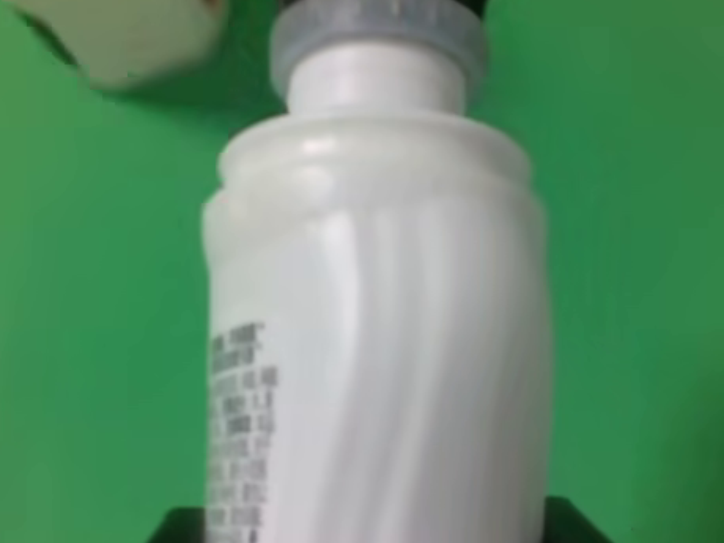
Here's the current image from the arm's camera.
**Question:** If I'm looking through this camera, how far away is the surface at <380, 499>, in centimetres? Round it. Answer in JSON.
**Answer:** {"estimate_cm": 9}

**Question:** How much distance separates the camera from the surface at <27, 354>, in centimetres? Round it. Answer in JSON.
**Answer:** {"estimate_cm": 25}

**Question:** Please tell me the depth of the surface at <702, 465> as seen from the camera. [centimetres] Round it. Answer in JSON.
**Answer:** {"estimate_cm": 23}

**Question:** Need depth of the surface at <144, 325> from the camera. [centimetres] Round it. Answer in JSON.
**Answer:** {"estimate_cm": 25}

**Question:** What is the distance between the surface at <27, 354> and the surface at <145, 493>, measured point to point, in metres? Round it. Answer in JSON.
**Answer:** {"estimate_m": 0.05}

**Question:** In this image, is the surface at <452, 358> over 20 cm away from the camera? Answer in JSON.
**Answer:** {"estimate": false}

